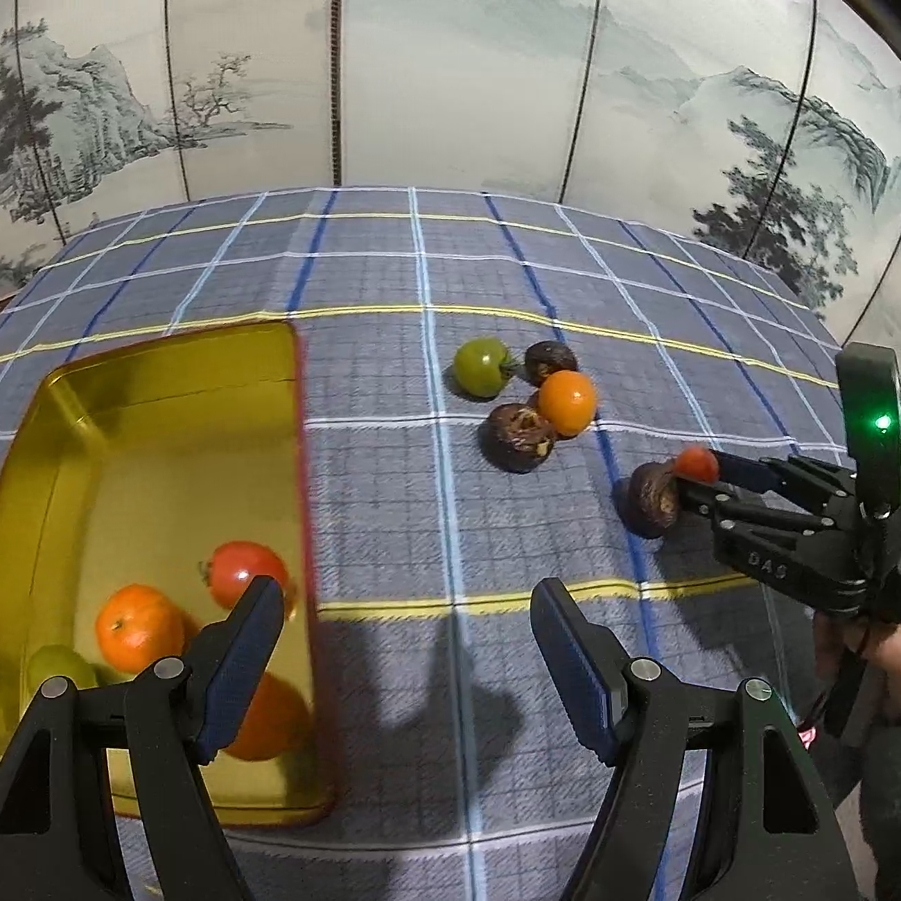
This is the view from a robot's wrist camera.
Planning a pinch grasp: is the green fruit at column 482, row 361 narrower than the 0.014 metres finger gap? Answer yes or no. No
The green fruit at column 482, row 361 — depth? 23.7 centimetres
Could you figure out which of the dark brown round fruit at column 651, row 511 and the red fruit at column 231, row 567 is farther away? The dark brown round fruit
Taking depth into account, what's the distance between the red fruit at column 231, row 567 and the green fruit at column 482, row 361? 17.2 centimetres
